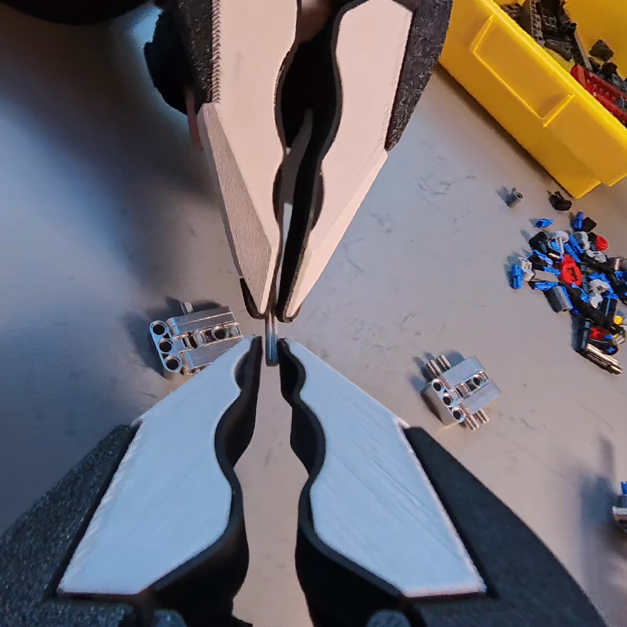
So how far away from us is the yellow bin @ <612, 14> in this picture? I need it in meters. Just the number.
0.54
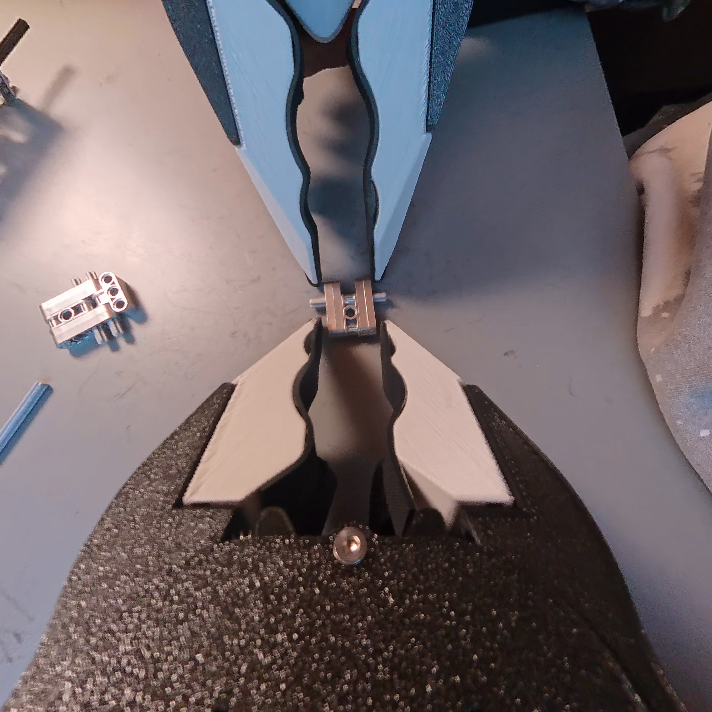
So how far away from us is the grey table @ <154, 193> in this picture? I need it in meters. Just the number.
0.17
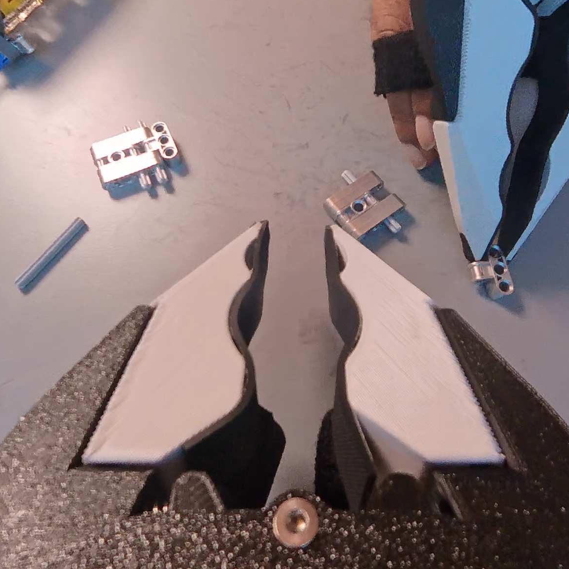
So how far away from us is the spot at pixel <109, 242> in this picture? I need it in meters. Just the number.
0.19
